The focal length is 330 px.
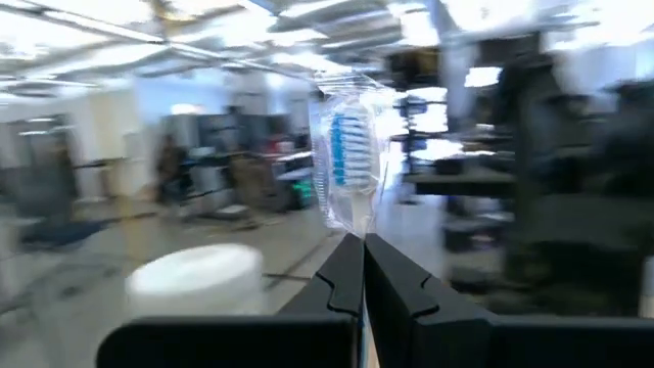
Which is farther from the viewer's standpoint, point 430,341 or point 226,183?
point 226,183

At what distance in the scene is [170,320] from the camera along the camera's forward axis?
0.036 metres

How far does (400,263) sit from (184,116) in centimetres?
501.9

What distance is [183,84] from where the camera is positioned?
4.743 metres

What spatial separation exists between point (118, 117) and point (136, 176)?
85.1 centimetres

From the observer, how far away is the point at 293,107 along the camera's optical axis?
16.800ft

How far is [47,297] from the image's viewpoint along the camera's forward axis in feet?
8.811

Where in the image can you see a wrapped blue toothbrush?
(347, 165)

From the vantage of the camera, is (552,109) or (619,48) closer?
(552,109)

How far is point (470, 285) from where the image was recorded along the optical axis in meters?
0.242

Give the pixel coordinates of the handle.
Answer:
[353,227]

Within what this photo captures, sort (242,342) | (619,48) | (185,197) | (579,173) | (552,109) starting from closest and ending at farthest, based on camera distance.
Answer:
1. (242,342)
2. (579,173)
3. (552,109)
4. (619,48)
5. (185,197)

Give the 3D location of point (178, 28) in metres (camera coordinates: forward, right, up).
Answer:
(4.224, -1.948, 2.050)

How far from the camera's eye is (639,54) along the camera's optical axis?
3.086m

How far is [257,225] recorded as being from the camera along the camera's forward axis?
4376mm

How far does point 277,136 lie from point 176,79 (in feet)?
5.376

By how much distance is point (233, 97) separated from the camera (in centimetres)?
491.2

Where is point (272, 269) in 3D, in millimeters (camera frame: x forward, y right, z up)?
(2950, -511, -731)

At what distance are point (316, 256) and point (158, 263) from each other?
2950 mm
